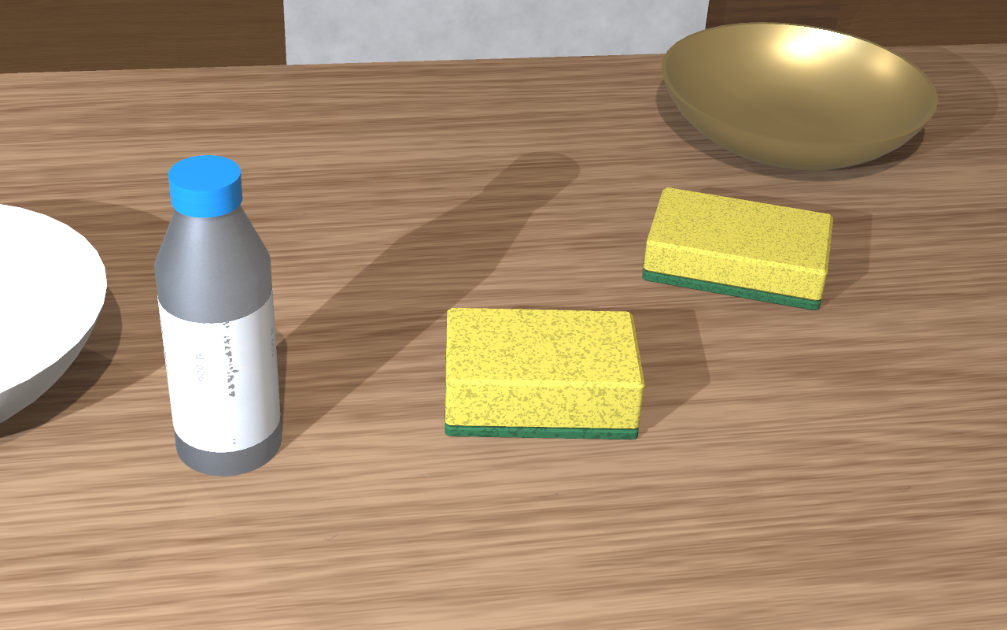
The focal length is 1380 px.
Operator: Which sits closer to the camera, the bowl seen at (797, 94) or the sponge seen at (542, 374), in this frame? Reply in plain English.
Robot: Of the bowl seen at (797, 94) and the sponge seen at (542, 374), the lower depth value goes to the sponge.
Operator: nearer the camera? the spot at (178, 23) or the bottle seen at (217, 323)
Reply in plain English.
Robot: Weighing the spot at (178, 23) against the bottle seen at (217, 323) for camera distance, the nearer is the bottle seen at (217, 323).
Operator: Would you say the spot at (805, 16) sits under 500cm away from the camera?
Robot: yes
